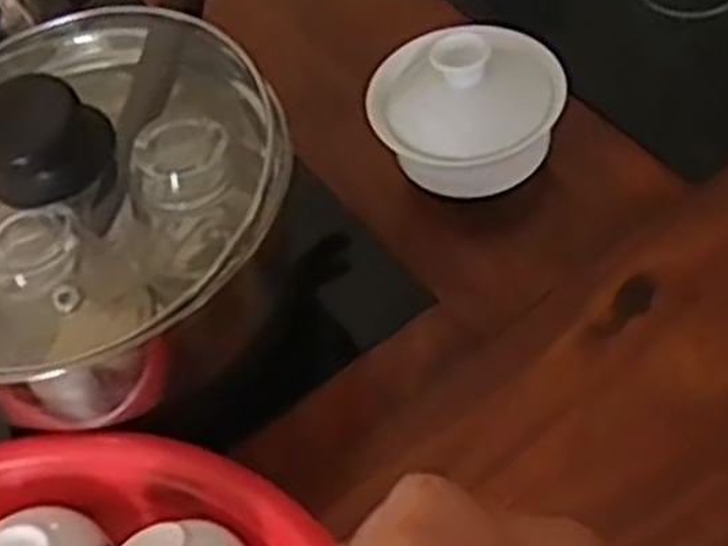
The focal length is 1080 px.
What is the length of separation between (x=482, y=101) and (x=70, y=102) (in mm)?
174

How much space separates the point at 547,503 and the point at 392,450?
6.7 cm

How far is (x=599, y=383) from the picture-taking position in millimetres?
415

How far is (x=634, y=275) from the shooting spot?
0.446 metres

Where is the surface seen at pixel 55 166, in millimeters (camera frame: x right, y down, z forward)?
(-107, -38, 389)

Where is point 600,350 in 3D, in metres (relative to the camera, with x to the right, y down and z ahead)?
(0.095, 0.031, 0.427)

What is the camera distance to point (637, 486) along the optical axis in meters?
0.387

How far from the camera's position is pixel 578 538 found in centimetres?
26.1

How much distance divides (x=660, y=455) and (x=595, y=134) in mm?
165

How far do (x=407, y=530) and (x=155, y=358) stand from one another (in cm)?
19.5

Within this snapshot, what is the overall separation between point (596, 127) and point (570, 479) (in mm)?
181

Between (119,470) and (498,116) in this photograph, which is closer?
(119,470)

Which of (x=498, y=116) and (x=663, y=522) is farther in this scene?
(x=498, y=116)

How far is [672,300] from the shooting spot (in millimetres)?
436

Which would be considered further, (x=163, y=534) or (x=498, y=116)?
(x=498, y=116)

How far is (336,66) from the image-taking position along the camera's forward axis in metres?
0.561

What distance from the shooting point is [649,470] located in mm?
391

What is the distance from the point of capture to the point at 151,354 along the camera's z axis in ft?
1.331

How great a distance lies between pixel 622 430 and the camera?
15.80 inches

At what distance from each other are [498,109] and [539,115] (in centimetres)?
1.8

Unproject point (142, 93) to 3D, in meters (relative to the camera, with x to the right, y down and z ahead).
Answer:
(-0.088, -0.072, 0.437)
